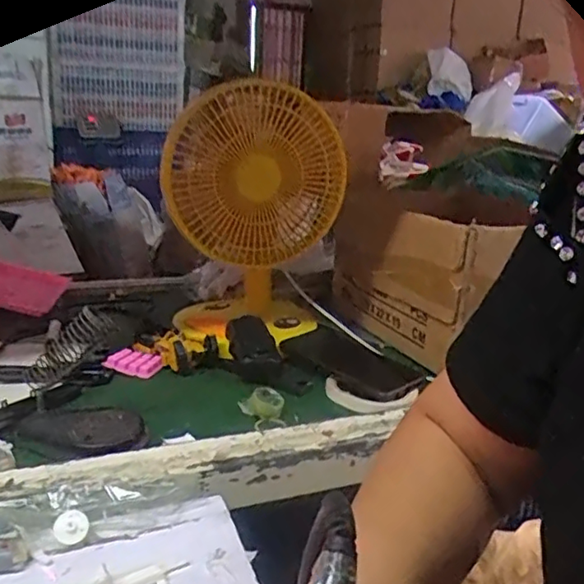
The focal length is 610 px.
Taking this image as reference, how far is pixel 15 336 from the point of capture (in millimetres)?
793

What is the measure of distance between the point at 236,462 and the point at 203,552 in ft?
0.322

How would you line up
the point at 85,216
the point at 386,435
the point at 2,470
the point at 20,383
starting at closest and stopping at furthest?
the point at 2,470 → the point at 386,435 → the point at 20,383 → the point at 85,216

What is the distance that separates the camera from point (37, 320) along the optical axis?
2.714 feet

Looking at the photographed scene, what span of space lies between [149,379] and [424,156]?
1864 mm

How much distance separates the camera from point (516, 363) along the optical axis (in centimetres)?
34.8

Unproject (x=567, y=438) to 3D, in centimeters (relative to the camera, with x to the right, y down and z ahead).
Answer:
(15.4, 8.2, 34.0)

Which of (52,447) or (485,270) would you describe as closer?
(52,447)

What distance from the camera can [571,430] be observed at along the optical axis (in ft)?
1.116

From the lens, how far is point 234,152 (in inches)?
29.74

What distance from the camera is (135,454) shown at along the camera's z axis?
510 mm

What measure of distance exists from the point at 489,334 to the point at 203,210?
0.436 m

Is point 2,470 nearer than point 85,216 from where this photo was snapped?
Yes

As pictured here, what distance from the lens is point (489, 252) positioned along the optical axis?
67.2cm

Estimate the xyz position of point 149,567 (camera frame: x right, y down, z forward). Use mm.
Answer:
(-95, 183, 405)

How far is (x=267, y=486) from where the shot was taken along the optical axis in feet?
1.720

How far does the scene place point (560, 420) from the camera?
341mm

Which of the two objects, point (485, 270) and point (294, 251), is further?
point (294, 251)

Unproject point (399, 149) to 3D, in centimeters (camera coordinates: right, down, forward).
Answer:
(39.2, -52.1, 221.9)

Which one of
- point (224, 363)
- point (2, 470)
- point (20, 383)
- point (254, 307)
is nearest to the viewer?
point (2, 470)

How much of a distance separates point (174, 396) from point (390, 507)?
0.392 meters

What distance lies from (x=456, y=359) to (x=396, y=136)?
1984mm

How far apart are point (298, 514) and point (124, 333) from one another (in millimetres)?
458
